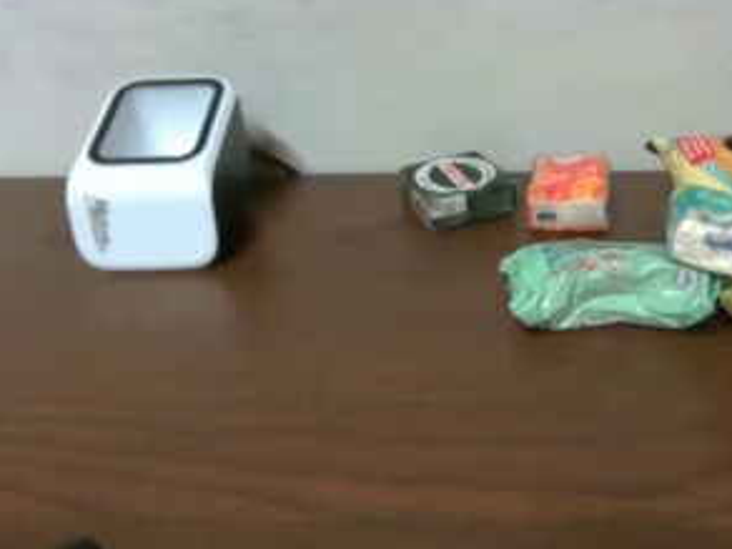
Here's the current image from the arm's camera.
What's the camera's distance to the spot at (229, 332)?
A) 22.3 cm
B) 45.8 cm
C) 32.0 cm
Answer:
B
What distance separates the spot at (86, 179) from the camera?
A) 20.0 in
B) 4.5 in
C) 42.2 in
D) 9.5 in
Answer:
A
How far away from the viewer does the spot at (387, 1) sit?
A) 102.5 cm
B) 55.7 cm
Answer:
B
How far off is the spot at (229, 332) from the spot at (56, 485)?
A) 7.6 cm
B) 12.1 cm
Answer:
B
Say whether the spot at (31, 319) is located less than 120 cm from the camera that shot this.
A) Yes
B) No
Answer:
A
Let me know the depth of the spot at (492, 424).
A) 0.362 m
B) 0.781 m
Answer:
A
